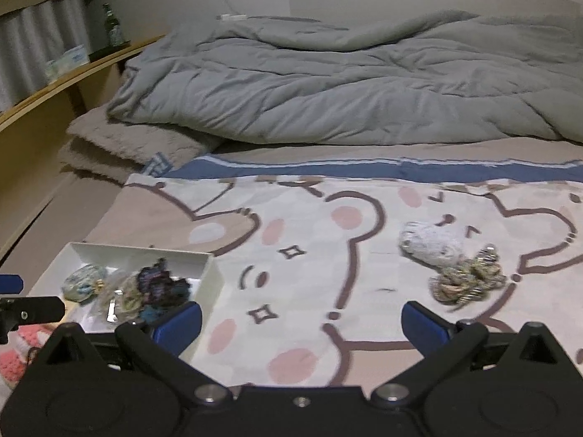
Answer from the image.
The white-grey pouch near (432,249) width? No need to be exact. 5 cm
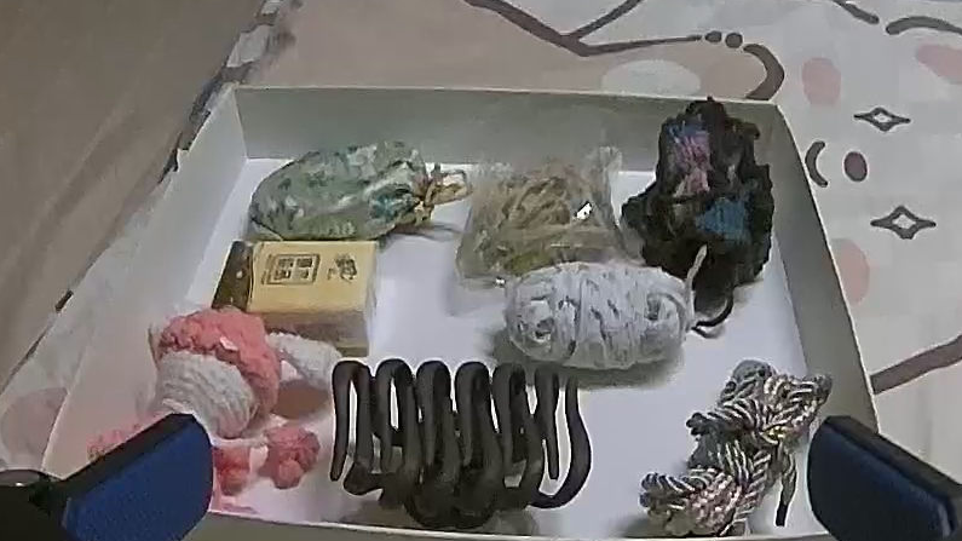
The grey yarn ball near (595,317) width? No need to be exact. 5 cm
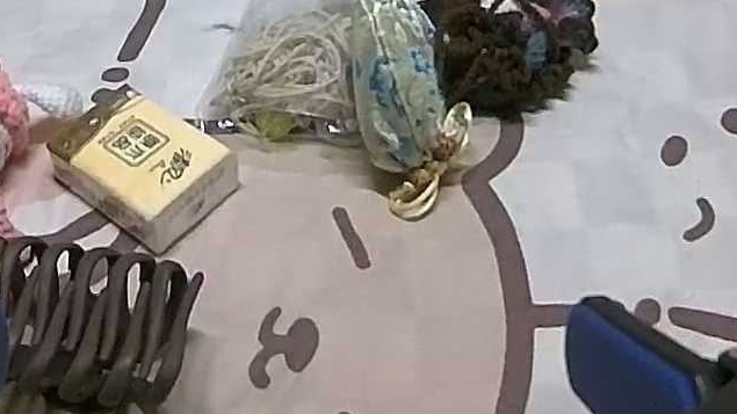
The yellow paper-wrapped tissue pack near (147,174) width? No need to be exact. 7 cm
